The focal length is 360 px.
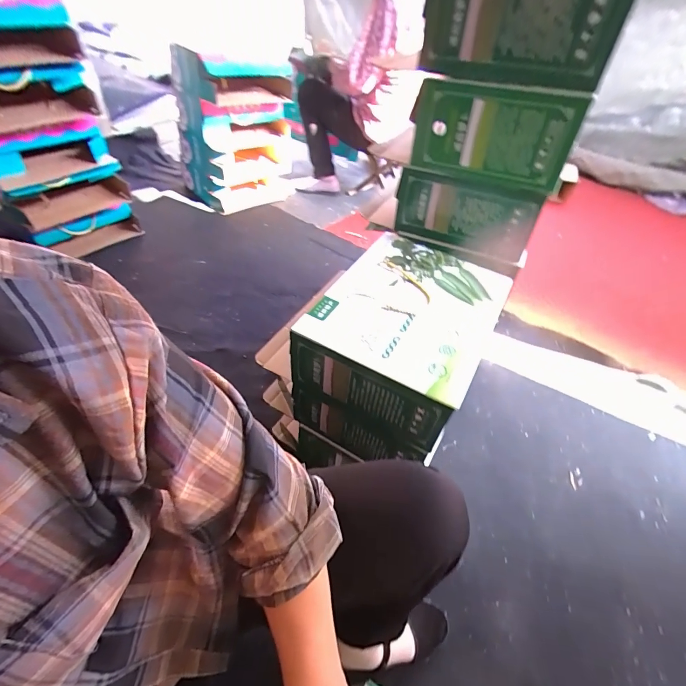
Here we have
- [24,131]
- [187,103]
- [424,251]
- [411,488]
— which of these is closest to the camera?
[411,488]

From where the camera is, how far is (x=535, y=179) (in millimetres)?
643

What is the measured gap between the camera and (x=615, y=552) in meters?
0.776

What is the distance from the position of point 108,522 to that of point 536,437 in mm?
1005

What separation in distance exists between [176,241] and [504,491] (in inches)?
56.00

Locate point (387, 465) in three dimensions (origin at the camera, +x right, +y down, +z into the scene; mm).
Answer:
(52, 143, 424)

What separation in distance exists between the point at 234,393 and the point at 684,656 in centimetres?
94.9

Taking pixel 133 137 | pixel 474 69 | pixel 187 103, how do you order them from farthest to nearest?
pixel 133 137 > pixel 187 103 > pixel 474 69

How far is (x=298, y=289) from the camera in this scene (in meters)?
1.301

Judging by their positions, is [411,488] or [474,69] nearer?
[411,488]

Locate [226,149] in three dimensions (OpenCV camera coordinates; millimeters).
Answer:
(-492, -817, 1537)

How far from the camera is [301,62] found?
1656 mm

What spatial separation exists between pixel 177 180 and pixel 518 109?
1681 mm

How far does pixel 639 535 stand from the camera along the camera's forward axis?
2.640 feet

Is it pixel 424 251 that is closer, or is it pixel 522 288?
pixel 424 251

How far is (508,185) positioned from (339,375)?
469 mm

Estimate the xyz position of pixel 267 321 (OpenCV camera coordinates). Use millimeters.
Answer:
(-251, -72, 1205)

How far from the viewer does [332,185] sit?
5.969ft

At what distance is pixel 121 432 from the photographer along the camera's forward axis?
0.193m

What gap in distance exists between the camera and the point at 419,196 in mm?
755

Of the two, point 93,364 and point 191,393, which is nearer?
point 93,364

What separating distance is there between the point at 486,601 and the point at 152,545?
0.643 m

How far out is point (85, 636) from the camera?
23.2 centimetres
